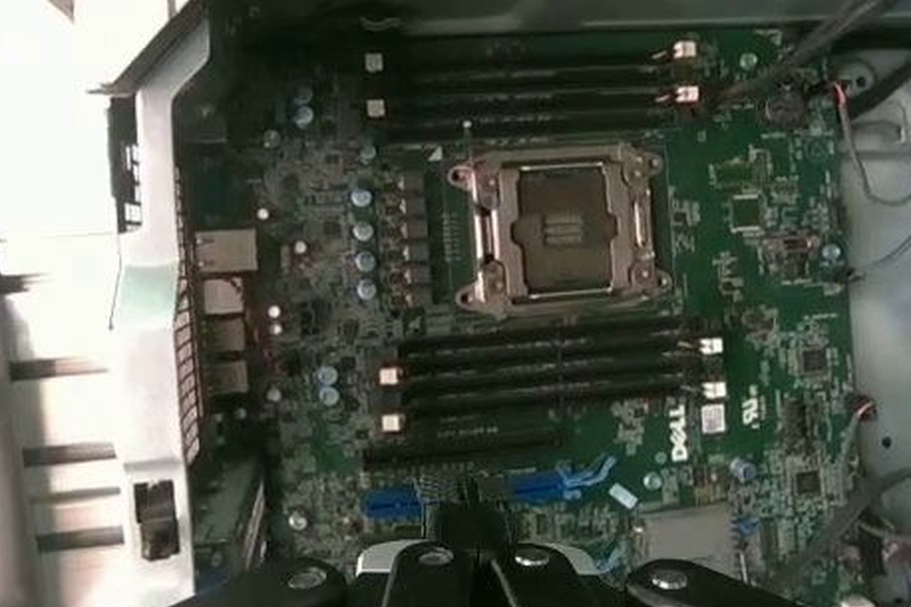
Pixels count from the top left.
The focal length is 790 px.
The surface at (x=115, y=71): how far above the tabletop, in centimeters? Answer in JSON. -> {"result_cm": 16.2}
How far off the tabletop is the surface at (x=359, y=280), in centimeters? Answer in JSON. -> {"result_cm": 1.7}
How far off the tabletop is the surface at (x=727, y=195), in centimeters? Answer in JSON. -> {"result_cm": 1.5}
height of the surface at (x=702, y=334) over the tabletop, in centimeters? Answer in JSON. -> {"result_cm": 3.2}
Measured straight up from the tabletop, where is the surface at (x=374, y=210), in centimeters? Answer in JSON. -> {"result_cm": 1.7}
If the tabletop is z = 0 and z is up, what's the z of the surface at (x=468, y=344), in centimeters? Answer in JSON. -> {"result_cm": 1.8}
